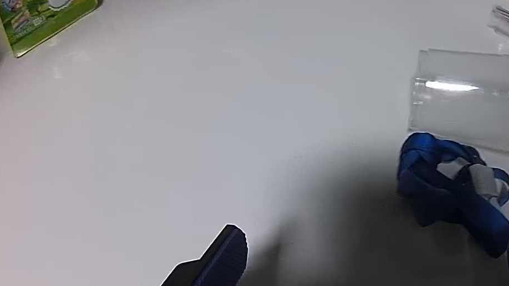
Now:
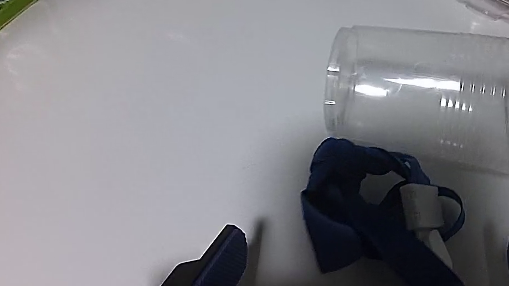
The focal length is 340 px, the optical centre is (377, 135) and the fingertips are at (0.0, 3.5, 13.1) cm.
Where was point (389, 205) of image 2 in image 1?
[463, 178]
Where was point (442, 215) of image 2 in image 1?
[497, 187]
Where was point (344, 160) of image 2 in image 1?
[427, 149]
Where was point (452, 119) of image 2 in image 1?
[493, 119]
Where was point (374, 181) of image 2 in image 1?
[447, 164]
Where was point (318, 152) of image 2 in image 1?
[406, 143]
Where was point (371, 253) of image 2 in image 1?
[455, 214]
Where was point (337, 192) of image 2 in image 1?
[425, 170]
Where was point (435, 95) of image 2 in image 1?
[479, 102]
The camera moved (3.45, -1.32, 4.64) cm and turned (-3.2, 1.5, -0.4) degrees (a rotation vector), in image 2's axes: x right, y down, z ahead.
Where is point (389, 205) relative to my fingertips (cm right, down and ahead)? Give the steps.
Same point in image 1: (463, 178)
Lens distortion: small
Without the rotation = (463, 178) rotated by (3.2, -1.5, 0.4) degrees = (453, 159)
Disparity in x = 453 - 389 = 64 px
Pixels from centre = 453 - 377 = 76 px
Depth = (focal length · move right - pixels from centre · move ahead) / disparity = (340 · 3.45 - 76 · 4.64) / 64 = (1173 - 352.64) / 64 = 820.36 / 64 = 12.8 cm
Right of the camera = (x - centre x) · depth / focal length = (389 - 377) · 12.8 / 340 = 0.5 cm
Down from the camera = (y - centre y) · depth / focal length = (205 - 135) · 12.8 / 340 = 2.6 cm
From the fingertips = (right, down, depth) - fingertips = (0.5, 2.6, 12.8) - (0.0, 3.5, 13.1) = (0.5, -0.9, -0.3) cm
If I closed now, would that point be between the fingertips? yes
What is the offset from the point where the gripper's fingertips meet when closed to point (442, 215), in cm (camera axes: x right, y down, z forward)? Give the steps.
Same point in image 1: (497, 187)
Lens distortion: small
Without the rotation = (497, 187) rotated by (3.2, -1.5, 0.4) degrees = (486, 168)
Disparity in y = 168 - 215 = -47 px
Pixels from centre = 168 - 135 = 33 px
Depth = (focal length · move down - pixels from centre · move ahead) / disparity = (340 · (-1.32) - 33 · 4.64) / (-47) = (-448.8 - 153.12) / (-47) = -601.92 / (-47) = 12.8 cm
Right of the camera = (x - centre x) · depth / focal length = (442 - 377) · 12.8 / 340 = 2.4 cm
Down from the camera = (y - centre y) · depth / focal length = (215 - 135) · 12.8 / 340 = 3.0 cm
From the fingertips = (right, down, depth) - fingertips = (2.4, 3.0, 12.8) - (0.0, 3.5, 13.1) = (2.4, -0.5, -0.3) cm
If I closed now, would that point be between the fingertips? maybe
